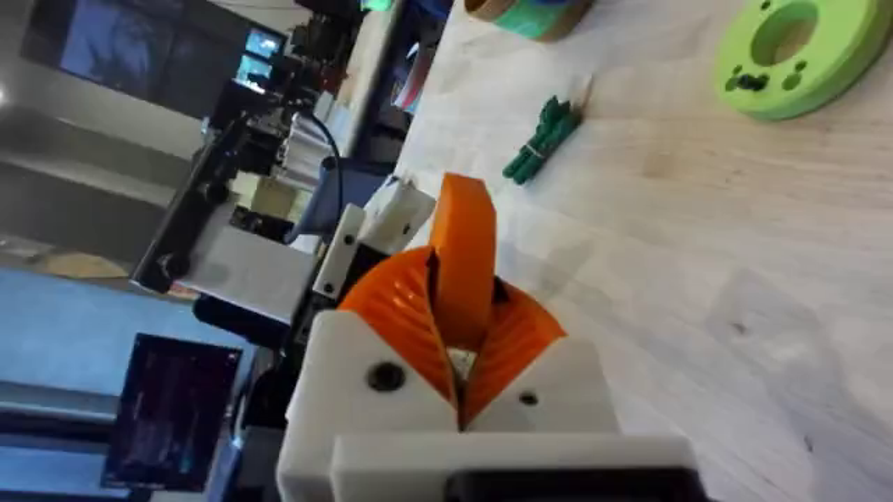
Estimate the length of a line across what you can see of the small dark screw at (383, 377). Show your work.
Actual span ≈ 1.1 cm
Opposite edges: (367, 377), (405, 377)
Span in the image = 405 − 367 = 38 px
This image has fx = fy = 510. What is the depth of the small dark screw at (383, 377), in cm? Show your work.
Distance from the camera = focal length × actual span ÷ span in the image = 510 × 1.1 ÷ 38 = 14.8 cm
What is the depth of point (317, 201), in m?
1.55
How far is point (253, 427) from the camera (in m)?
0.45
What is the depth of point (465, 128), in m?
0.73
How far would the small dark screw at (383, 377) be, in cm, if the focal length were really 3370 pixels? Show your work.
Distance from the camera = focal length × actual span ÷ span in the image = 3370 × 1.1 ÷ 38 = 97.6 cm
